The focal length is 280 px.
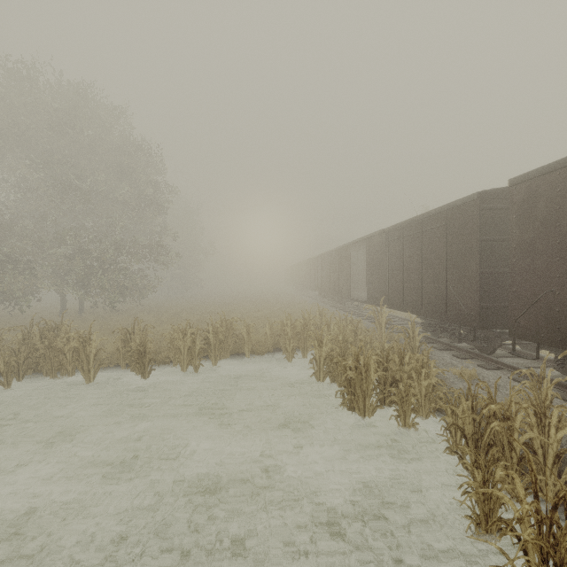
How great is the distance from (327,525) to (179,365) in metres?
8.23

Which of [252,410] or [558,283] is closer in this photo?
[558,283]

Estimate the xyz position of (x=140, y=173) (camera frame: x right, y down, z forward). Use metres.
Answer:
(-10.86, -8.37, 21.52)

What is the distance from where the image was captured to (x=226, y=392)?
8.84 m

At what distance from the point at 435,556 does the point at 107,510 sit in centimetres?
491

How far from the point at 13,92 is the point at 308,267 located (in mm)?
27221

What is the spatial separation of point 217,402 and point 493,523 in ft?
22.0

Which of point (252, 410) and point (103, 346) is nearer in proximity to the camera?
point (252, 410)

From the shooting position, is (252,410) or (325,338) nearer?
(252,410)

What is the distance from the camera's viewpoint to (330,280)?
23.4 meters

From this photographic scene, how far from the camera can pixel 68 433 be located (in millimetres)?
6754

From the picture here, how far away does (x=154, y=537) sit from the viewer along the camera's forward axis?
13.5ft

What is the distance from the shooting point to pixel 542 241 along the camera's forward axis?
586 cm

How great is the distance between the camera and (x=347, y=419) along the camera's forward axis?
7242 millimetres

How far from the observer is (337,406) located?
793 centimetres

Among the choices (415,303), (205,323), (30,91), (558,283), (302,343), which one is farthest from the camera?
(30,91)

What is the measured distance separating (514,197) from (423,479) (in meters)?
6.32

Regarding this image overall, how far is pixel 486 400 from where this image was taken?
457 centimetres

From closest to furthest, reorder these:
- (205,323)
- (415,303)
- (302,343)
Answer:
(415,303) → (302,343) → (205,323)

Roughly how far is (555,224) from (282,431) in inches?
285

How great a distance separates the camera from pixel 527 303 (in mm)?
6203

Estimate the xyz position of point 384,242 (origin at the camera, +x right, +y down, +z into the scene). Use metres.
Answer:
(4.69, -1.90, 13.10)

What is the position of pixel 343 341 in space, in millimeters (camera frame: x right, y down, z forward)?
(2057, 1996, 9750)
